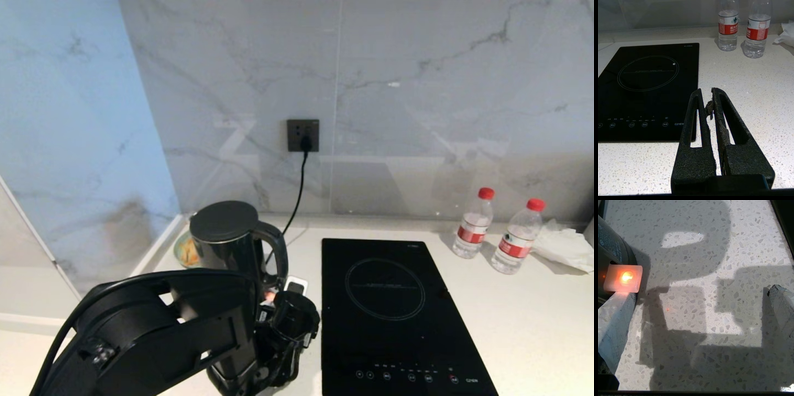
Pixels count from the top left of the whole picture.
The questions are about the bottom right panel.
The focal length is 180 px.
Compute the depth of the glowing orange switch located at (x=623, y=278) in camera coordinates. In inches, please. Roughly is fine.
About 4 in from the camera.
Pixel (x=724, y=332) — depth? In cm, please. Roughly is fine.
I'd say 13 cm.
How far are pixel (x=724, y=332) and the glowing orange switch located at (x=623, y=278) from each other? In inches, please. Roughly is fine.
Roughly 3 in.
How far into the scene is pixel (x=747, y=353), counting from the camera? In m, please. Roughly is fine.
Estimated at 0.12 m.
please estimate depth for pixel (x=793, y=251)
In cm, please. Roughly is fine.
14 cm from the camera.
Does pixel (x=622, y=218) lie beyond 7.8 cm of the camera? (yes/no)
Yes.
